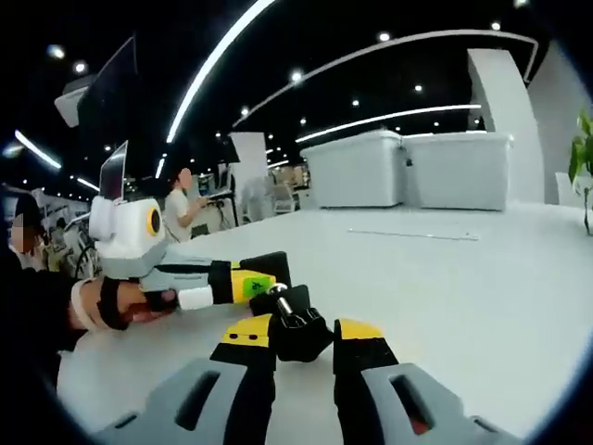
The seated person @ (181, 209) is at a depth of 131.1 centimeters.
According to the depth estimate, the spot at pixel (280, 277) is 19.4 centimeters from the camera.
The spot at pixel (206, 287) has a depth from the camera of 14.2 centimeters.
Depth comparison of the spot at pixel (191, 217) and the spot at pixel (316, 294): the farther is the spot at pixel (191, 217).
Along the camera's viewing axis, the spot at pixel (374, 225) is 46.3 centimeters out.
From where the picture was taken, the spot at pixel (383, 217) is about 54.7 centimeters away.
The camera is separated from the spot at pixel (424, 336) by 11.1 centimeters.
